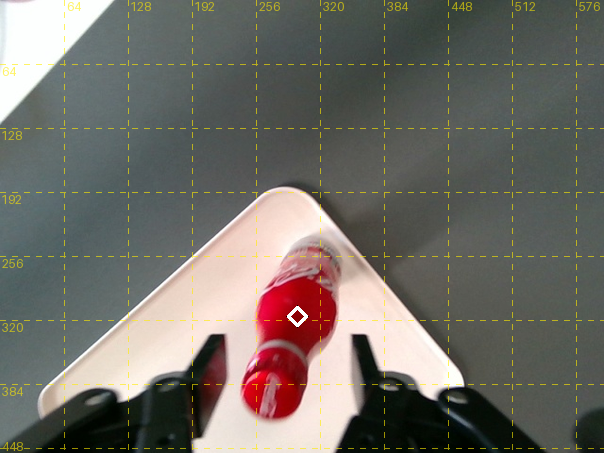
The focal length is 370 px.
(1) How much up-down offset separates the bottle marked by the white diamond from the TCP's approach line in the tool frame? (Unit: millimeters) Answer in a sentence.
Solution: The bottle marked by the white diamond is 3 mm up.
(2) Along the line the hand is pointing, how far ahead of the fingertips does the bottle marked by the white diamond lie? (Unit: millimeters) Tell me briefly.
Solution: Estimated 33 mm.
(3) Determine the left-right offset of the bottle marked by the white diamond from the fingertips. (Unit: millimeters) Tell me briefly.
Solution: Just about 5 mm right.
